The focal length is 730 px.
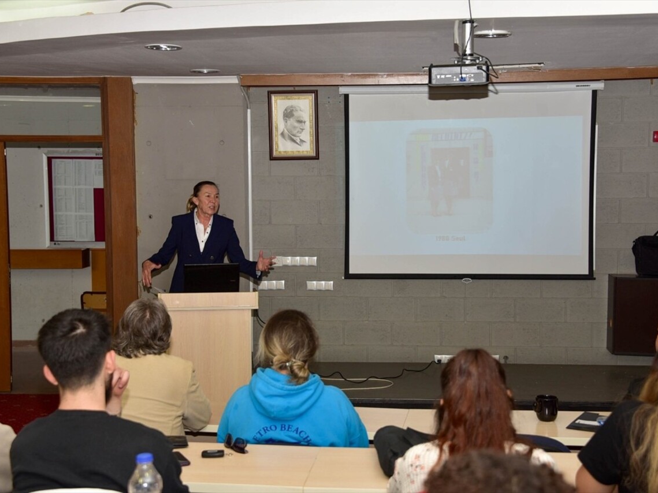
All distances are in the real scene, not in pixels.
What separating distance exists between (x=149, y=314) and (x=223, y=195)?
3.04 m

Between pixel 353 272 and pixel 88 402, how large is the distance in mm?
4273

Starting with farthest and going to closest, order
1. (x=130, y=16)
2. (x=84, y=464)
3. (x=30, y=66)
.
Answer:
(x=30, y=66), (x=130, y=16), (x=84, y=464)

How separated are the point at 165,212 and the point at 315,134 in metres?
1.38

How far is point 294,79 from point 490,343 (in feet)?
8.82

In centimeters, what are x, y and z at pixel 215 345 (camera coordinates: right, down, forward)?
(-69, 60, 447)

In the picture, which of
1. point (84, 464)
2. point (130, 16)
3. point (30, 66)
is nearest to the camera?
point (84, 464)

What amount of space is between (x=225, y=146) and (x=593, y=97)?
9.71 feet

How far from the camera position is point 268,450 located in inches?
104

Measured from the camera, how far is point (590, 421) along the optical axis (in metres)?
3.02

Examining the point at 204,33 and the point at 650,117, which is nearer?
the point at 204,33

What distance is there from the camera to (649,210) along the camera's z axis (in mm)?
5814

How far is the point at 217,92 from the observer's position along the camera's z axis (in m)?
5.96

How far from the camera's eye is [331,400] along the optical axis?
276cm

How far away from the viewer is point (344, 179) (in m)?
6.09

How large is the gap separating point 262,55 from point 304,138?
118cm

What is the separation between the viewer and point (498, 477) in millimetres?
941

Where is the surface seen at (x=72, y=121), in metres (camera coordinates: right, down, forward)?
(-2.32, -1.13, 6.70)

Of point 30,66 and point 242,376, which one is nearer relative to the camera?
point 242,376

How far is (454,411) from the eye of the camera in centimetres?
191

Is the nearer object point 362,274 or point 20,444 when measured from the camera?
point 20,444

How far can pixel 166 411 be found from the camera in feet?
9.53

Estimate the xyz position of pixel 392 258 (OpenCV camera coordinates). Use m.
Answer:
(0.53, 0.10, 6.07)
